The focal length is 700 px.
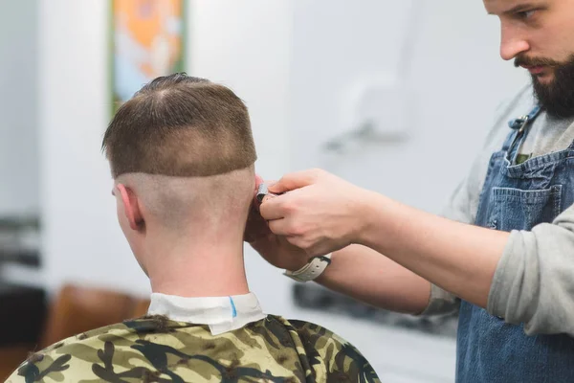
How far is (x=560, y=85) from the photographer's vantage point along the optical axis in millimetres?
1380

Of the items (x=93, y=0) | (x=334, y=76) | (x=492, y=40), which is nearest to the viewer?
(x=492, y=40)

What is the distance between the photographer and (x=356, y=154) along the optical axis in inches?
105

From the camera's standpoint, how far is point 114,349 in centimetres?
126

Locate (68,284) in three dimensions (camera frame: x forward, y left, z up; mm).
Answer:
(3459, 1078, -460)

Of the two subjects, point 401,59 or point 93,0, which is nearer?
point 401,59

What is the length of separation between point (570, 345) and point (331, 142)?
1520 mm

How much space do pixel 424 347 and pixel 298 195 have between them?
54.8 inches

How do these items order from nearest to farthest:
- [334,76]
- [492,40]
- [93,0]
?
[492,40] → [334,76] → [93,0]

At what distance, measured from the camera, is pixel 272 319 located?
1.42m

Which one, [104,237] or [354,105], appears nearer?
[354,105]

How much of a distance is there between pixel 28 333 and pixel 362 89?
2800 mm

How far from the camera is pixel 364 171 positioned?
2.66 metres

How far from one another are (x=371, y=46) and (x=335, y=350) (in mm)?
1470

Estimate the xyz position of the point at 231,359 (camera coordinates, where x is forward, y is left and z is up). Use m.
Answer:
(1.29, 0.10, -0.31)

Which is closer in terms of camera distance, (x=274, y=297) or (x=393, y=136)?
(x=393, y=136)

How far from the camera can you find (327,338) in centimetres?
144

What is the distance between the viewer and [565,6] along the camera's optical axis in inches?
51.6

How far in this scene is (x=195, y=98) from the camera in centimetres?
137

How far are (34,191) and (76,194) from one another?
2.45 ft

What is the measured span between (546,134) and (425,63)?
1031mm

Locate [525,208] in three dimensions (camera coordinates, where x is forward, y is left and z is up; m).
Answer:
(1.45, -0.49, -0.03)

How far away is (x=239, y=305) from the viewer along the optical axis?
1342 mm
